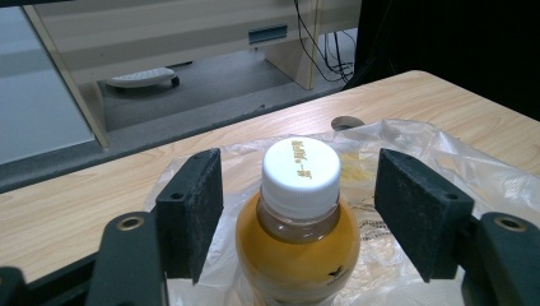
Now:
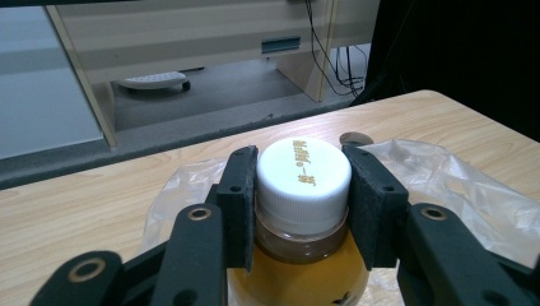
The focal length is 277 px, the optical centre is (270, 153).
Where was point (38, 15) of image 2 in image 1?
[17, 17]
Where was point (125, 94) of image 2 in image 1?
[113, 94]
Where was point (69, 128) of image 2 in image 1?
[59, 131]
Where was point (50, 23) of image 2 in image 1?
[29, 24]
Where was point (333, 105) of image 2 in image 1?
[324, 92]
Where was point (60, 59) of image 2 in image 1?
[44, 61]
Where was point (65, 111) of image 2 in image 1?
[53, 114]
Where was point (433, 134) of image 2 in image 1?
[423, 113]
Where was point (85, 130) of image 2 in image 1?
[76, 132]
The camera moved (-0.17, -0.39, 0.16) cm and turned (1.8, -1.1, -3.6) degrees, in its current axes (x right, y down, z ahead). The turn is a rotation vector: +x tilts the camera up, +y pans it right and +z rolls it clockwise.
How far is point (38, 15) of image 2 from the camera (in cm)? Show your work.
Same point in image 1: (17, 17)
Lens distortion: small
With the camera's turn undone = (17, 17) rotated by (-1.8, 1.1, 3.6) degrees = (39, 15)
Disparity in x = 39 − 38 = 1 px, too small to triangulate
Depth by eye ≈ 93.3 cm
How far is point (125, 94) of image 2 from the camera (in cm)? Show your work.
Same point in image 1: (113, 94)
Lens distortion: small
With the camera's turn undone = (113, 94) rotated by (-1.8, 1.1, 3.6) degrees = (125, 94)
Disparity in x = 125 − 125 = 0 px, too small to triangulate
Depth by eye ≈ 172.0 cm
